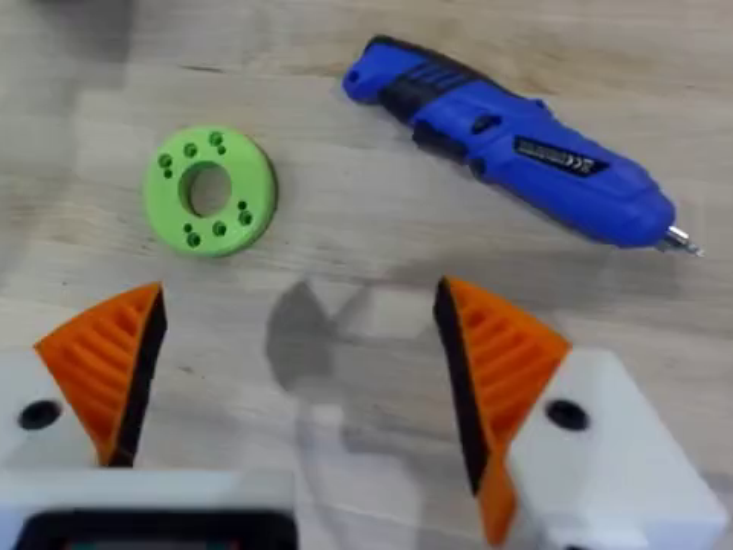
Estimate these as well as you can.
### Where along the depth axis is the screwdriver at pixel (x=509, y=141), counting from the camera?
32.0 centimeters.

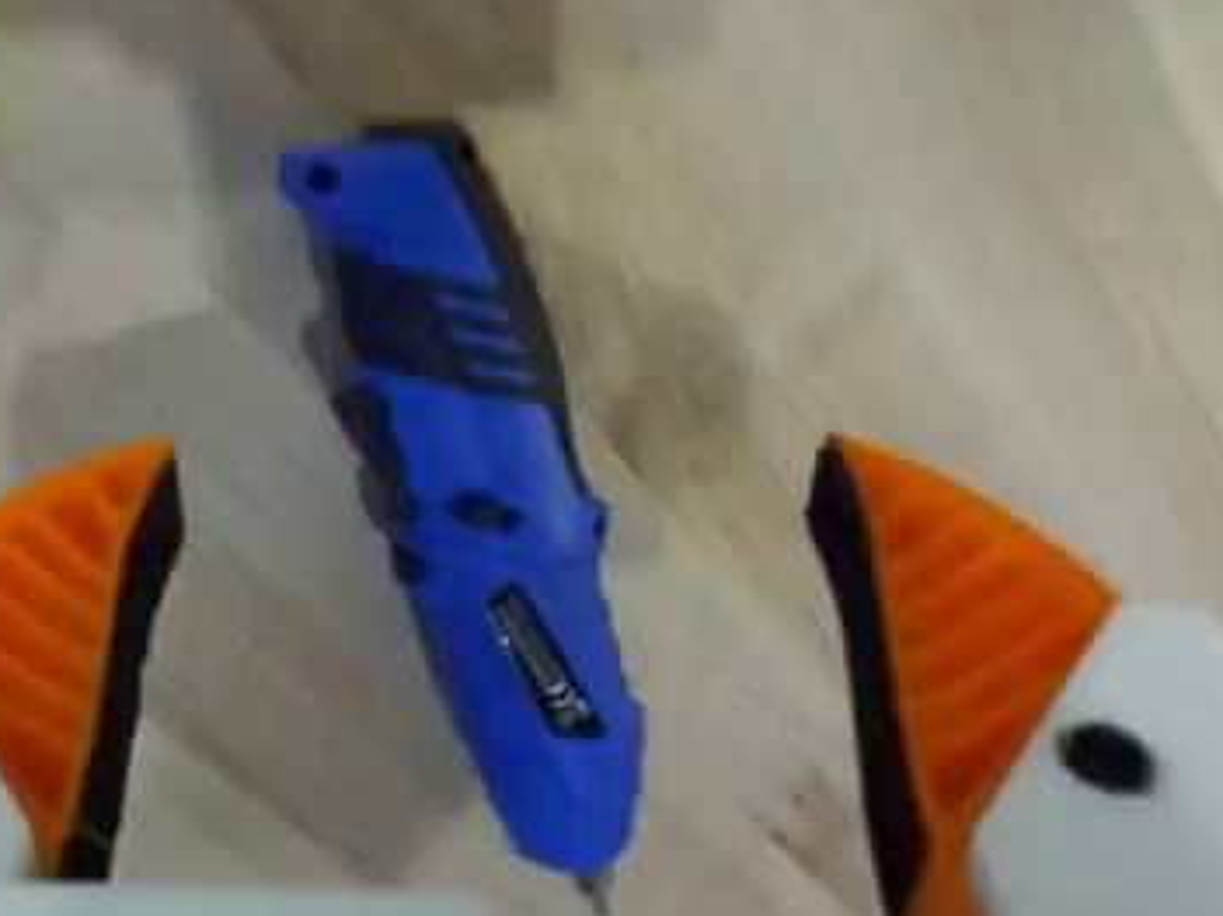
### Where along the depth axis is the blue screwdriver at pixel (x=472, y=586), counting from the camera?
30.5 centimeters.

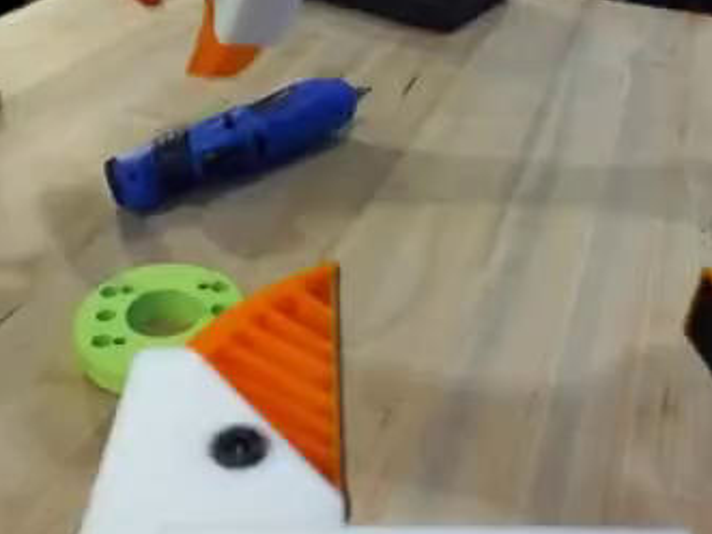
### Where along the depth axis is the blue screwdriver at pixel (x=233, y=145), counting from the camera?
52.5 centimeters.

